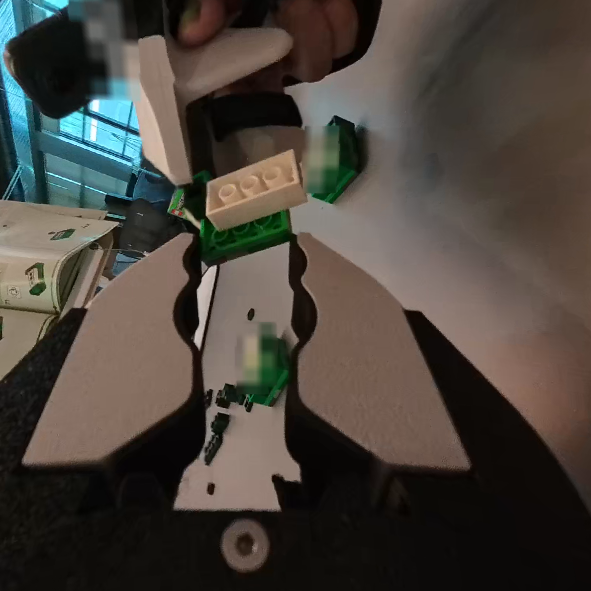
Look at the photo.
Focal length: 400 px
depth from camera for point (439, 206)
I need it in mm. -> ~180 millimetres
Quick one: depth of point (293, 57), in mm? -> ~175 millimetres
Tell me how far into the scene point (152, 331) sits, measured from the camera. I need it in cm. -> ~8.5 centimetres
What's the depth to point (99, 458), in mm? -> ~61 millimetres
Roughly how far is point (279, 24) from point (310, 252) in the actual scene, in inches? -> ~4.5 inches
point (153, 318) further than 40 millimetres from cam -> Yes
